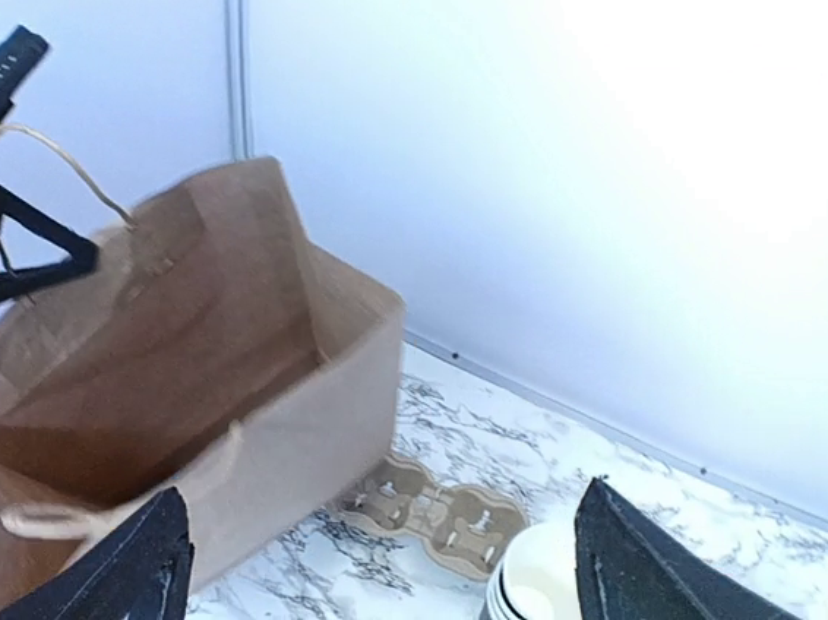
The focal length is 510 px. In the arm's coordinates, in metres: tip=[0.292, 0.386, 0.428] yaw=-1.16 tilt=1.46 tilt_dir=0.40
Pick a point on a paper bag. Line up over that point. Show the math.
Paper bag: pixel (212, 320)
Where the gripper would land: below the image
Gap right in the image: about -0.104 m
Gap up in the image: about 0.198 m
Image right, in the arm's axes = (cos(yaw), sin(yaw)) = (cos(-1.16), sin(-1.16)) = (0.399, -0.917)
Image up, in the arm's axes = (-sin(yaw), cos(yaw)) = (0.917, 0.399)
Move = gap right * image right + gap up * image up = -0.104 * (0.399, -0.917) + 0.198 * (0.917, 0.399) = (0.140, 0.174) m
New position = tip + move = (0.292, 0.386) + (0.140, 0.174) = (0.432, 0.560) m
Distance to move = sqrt(0.140^2 + 0.174^2) = 0.223 m
Lined up before the move (within 0.02 m)? 0.223 >= 0.02, so no
